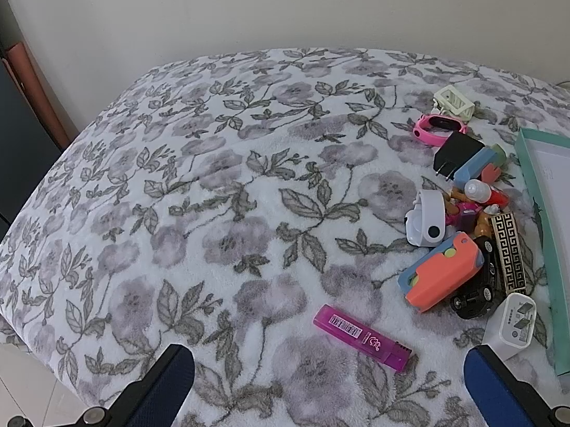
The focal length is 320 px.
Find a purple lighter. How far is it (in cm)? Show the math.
Pixel: (338, 324)
Endpoints: (318, 313), (406, 362)
Size in pixels = √((406 − 318)² + (362 − 313)²) = 101 px
Physical size ≈ 7.9 cm
Distance = focal length × physical size / size in pixels = 320 × 7.9 / 101 = 25.0 cm
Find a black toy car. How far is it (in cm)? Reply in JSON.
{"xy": [471, 298], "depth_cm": 23.2}
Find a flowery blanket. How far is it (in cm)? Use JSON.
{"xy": [237, 193], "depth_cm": 34.3}
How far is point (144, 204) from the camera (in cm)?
36.0
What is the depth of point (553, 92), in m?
0.416
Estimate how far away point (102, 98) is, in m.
0.852
